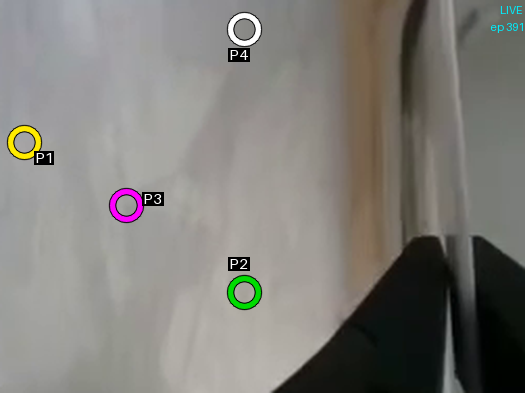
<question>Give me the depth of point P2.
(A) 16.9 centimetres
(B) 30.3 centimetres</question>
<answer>B</answer>
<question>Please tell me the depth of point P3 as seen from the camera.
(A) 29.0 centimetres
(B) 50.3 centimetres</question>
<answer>A</answer>
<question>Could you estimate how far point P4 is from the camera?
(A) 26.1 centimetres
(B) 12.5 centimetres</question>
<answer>A</answer>
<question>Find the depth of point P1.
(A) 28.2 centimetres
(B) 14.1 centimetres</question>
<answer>A</answer>
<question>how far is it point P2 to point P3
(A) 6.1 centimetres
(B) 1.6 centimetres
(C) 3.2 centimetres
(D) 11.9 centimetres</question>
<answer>A</answer>
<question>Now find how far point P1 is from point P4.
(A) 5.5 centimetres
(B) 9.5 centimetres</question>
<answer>B</answer>
